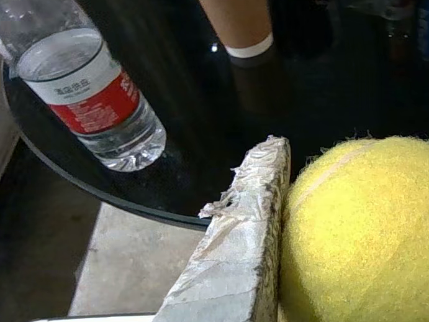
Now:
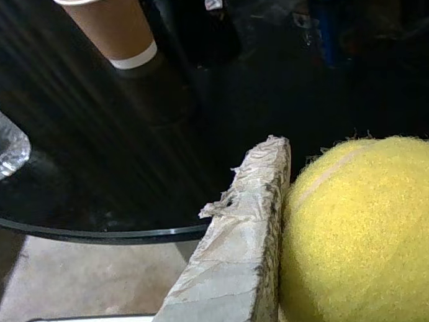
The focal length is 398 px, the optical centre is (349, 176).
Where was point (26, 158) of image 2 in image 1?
[162, 149]
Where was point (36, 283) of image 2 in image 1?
[107, 277]
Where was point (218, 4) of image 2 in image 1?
out of view
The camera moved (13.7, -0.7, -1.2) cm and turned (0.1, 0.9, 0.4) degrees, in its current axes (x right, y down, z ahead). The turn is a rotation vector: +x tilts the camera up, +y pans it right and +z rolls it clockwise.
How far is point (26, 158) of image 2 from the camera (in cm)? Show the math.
Same point in image 1: (162, 149)
Lens distortion: small
Without the rotation = (162, 149) rotated by (-0.1, -0.9, -0.4) degrees = (154, 151)
Shift in x = 154 − 26 = 128 px
Pixels from centre = 154 − 349 = -195 px
Depth = (focal length × move right − pixels from centre × move ahead) ÷ shift = (398 × 13.7 − (-195) × (-1.2)) ÷ 128 = (5452.6 − 234) ÷ 128 = 5218.6 ÷ 128 = 40.8 cm
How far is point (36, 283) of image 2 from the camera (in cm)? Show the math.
Same point in image 1: (107, 277)
Lens distortion: small
Without the rotation = (107, 277) rotated by (-0.1, -0.9, -0.4) degrees = (99, 280)
Shift in x = 99 − 36 = 63 px
Pixels from centre = 99 − 349 = -250 px
Depth = (focal length × move right − pixels from centre × move ahead) ÷ shift = (398 × 13.7 − (-250) × (-1.2)) ÷ 63 = (5452.6 − 300) ÷ 63 = 5152.6 ÷ 63 = 81.8 cm
